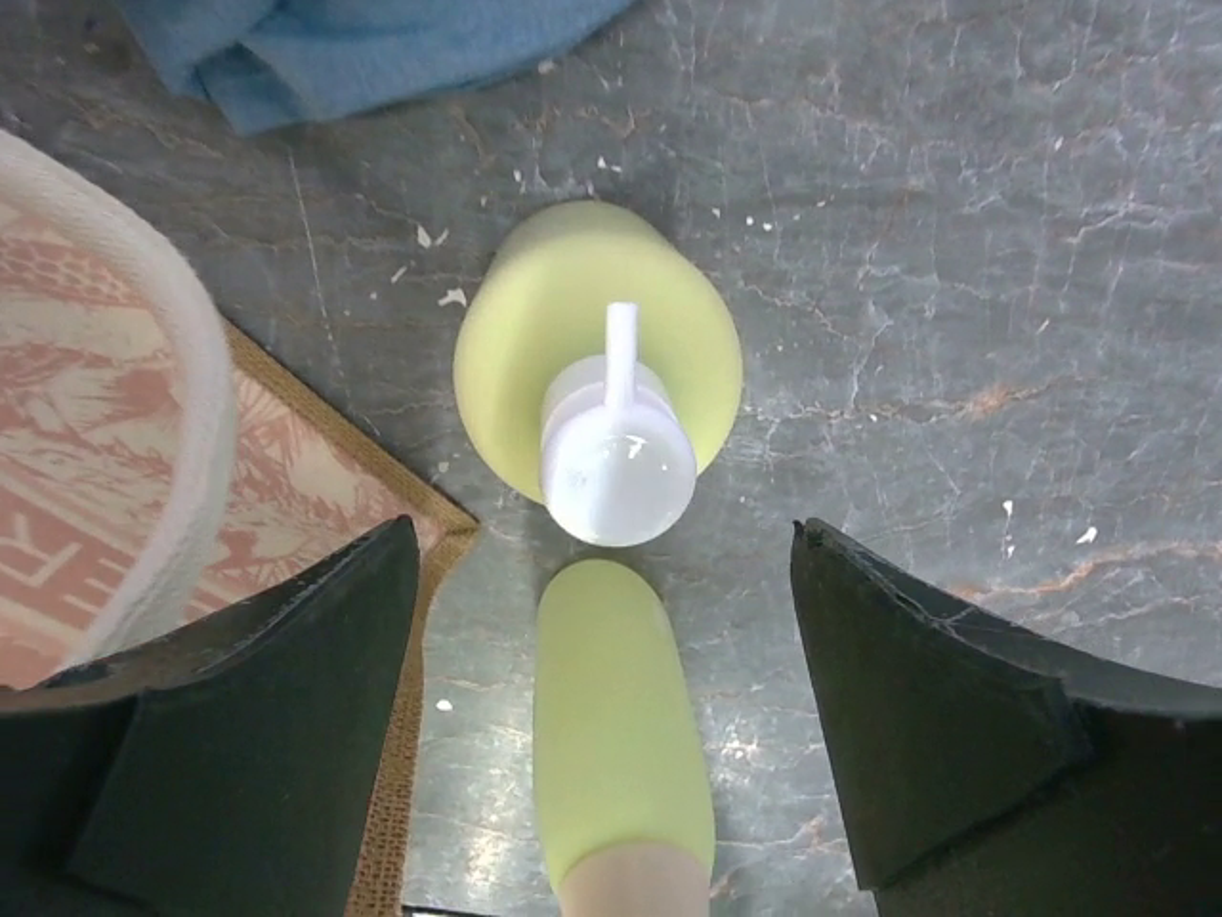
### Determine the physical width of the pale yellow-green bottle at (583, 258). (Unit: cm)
It measures about 7.5 centimetres.

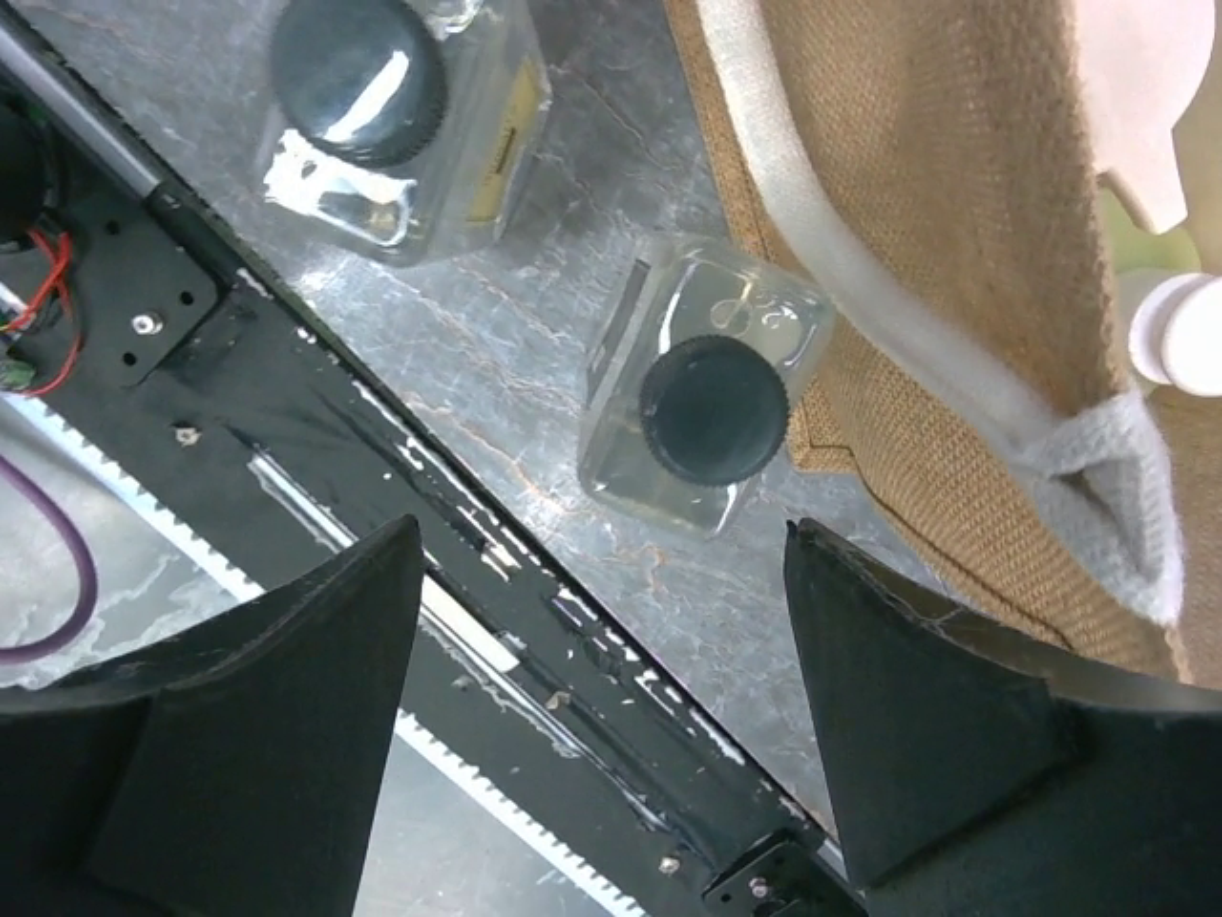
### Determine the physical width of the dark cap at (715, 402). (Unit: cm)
It measures about 3.5 centimetres.

